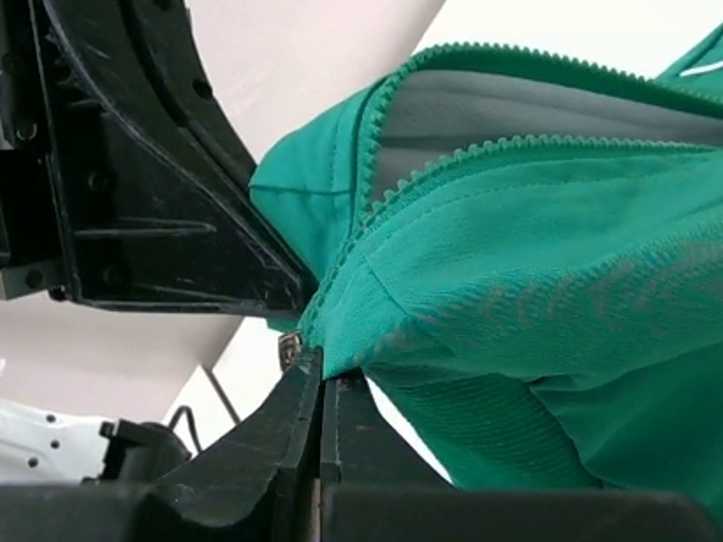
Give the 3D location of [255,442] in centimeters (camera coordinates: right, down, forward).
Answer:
(-1.4, 2.3, 9.2)

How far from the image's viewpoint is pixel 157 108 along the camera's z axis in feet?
0.657

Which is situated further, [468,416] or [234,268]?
[234,268]

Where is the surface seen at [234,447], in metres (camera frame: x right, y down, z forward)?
(-0.017, 0.023, 0.090)

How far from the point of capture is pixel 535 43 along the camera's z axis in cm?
64.9

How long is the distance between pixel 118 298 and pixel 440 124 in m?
0.114

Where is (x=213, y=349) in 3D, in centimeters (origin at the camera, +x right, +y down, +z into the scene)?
(-18.9, 10.0, 87.8)

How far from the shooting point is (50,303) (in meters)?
0.791

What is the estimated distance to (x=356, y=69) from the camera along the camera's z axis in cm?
86.4

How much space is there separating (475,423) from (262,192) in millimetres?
86

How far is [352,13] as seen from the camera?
84.6 cm

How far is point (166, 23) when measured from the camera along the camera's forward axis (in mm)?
219

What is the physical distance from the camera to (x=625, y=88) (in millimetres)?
174

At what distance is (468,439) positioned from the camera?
14.2 centimetres

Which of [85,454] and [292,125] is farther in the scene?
[292,125]

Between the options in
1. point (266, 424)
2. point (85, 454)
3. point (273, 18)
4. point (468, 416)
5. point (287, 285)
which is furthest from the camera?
point (273, 18)

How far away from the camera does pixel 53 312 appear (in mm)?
794

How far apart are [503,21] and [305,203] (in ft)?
2.008

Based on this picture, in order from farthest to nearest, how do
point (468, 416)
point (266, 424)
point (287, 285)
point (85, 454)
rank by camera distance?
point (85, 454) → point (287, 285) → point (468, 416) → point (266, 424)

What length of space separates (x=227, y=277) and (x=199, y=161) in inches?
1.34

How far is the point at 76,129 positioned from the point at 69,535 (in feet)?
0.632

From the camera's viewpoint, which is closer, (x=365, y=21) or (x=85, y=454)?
(x=85, y=454)

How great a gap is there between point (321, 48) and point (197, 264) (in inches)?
27.42
